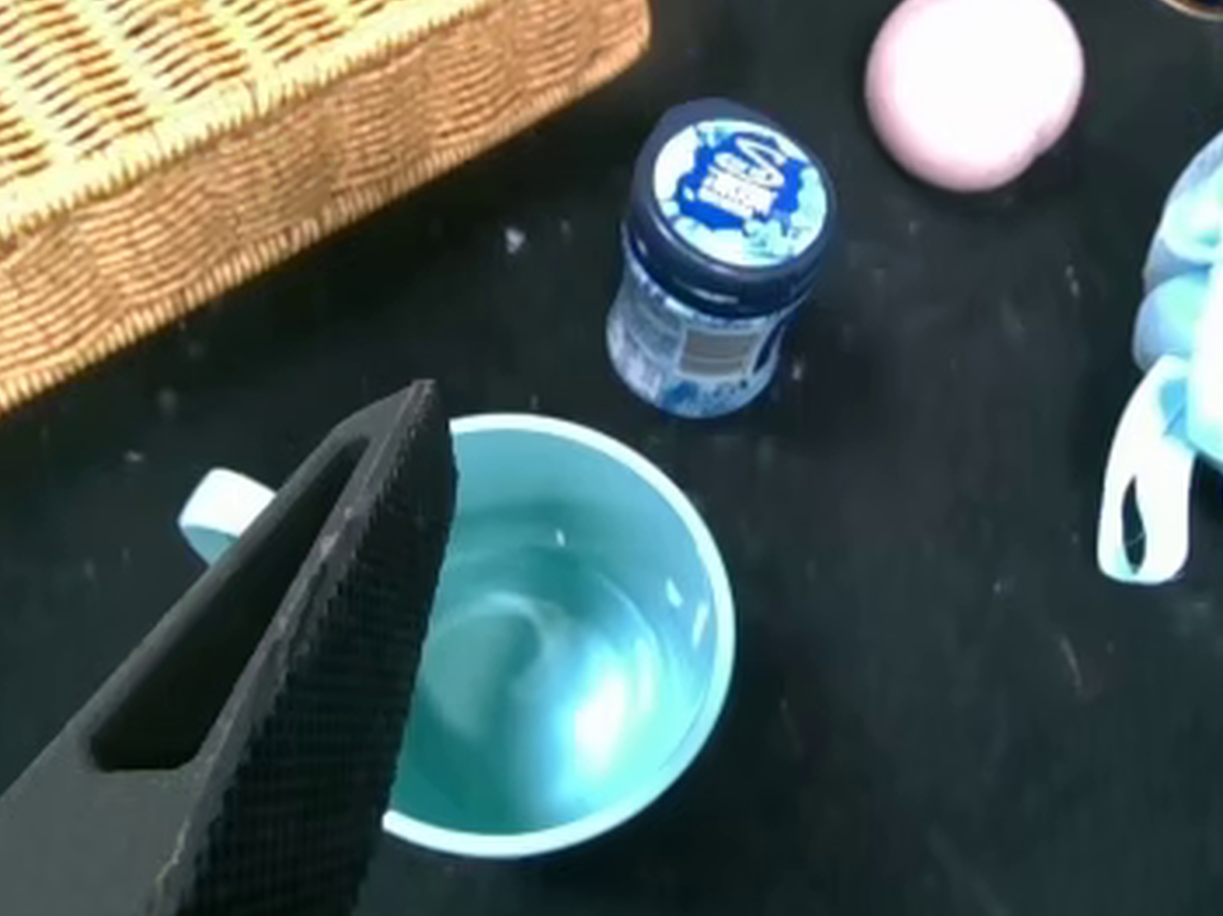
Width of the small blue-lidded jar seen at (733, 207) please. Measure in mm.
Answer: 44 millimeters
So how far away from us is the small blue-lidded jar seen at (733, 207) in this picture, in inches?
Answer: 10.1 inches
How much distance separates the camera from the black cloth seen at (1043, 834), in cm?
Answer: 29.4 centimeters
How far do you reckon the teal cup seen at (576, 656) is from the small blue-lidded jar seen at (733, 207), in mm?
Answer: 118 millimeters
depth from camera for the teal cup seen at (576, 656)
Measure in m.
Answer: 0.283 meters
